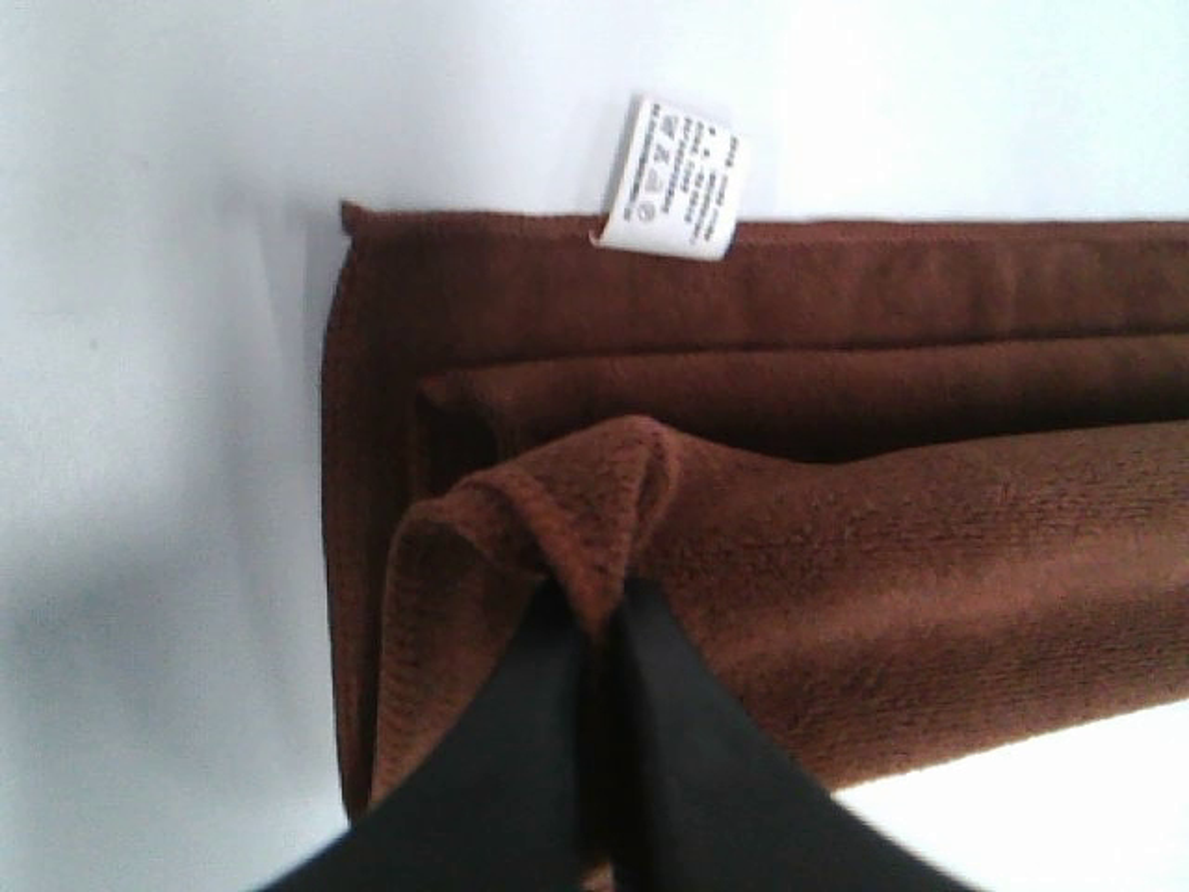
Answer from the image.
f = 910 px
60 millimetres wide hole, the white tag pass or not
yes

How far off is the white tag from whoever took this picture (millimeters)?
204

